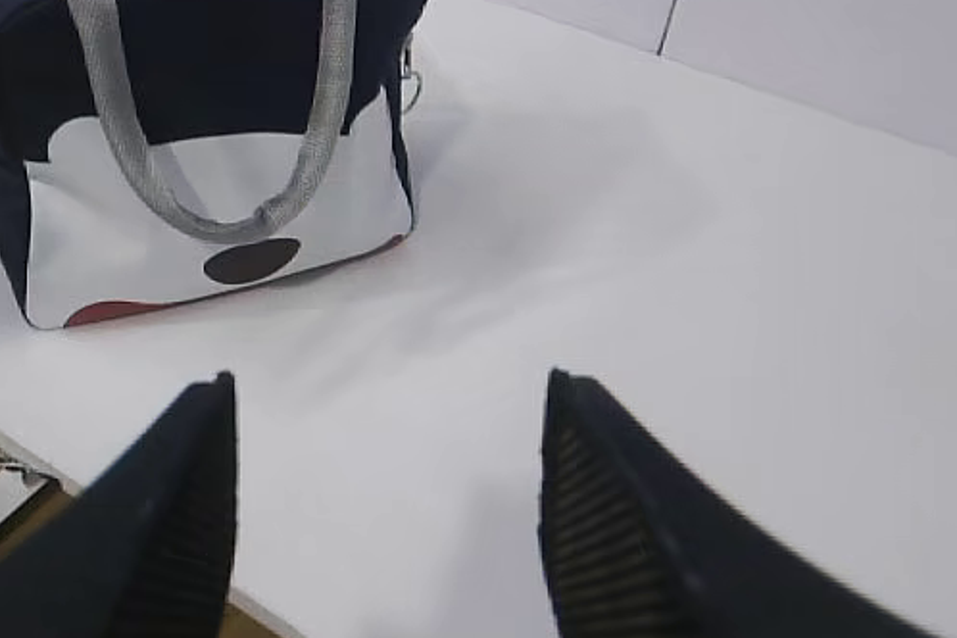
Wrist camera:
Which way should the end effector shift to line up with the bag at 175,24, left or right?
For the bag at 175,24, it's left.
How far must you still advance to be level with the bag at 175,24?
It's 12.2 in.
